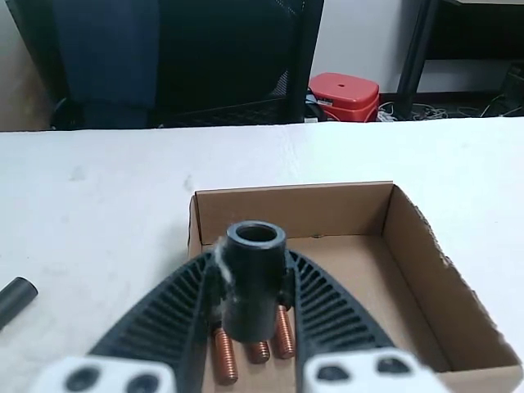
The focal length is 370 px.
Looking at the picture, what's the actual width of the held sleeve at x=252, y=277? Approx. 2 cm
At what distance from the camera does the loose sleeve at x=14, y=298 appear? Approx. 23 cm
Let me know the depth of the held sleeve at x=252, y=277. Approx. 12 cm
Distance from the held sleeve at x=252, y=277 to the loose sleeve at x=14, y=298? Approx. 19 cm
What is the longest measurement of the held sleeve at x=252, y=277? Approx. 4 cm
